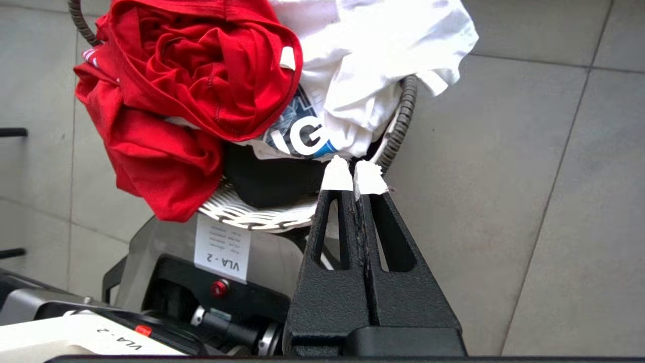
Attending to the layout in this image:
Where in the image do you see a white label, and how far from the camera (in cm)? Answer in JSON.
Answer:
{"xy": [221, 248], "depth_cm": 53.0}

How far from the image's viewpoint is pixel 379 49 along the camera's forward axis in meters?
0.307

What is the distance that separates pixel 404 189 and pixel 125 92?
0.513 metres

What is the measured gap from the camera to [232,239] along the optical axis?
0.521 meters

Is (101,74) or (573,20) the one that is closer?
(101,74)

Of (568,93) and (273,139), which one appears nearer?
(273,139)

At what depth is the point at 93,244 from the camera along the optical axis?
3.302 feet

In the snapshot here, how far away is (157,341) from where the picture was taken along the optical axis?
390mm

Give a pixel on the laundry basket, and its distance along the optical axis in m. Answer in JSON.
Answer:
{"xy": [252, 216], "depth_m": 0.423}

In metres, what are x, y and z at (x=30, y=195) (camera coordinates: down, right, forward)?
(0.048, -0.949, 1.059)

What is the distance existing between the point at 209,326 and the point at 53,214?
81.2 centimetres

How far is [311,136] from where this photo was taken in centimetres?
37.5

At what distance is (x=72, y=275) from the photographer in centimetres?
106.0

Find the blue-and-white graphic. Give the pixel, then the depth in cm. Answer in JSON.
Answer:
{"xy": [302, 135], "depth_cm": 37.6}

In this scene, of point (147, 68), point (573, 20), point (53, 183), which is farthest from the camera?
point (53, 183)

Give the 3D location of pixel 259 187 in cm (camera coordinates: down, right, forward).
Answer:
(0.8, -8.3, 42.2)

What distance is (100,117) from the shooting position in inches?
15.20

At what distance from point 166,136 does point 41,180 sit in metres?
0.955

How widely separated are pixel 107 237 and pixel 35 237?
1.085ft

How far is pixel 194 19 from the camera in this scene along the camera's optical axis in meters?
0.368
